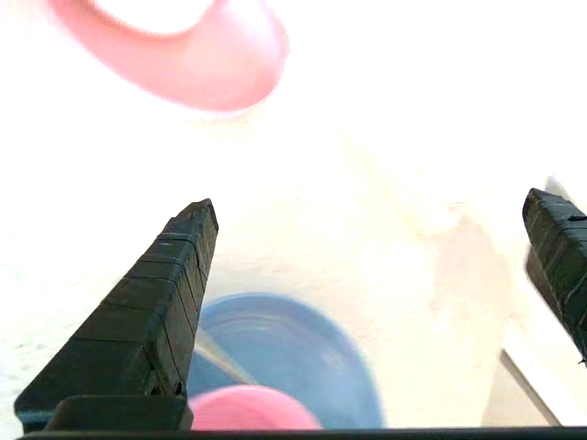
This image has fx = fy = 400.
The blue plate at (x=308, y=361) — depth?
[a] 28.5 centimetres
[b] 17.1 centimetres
a
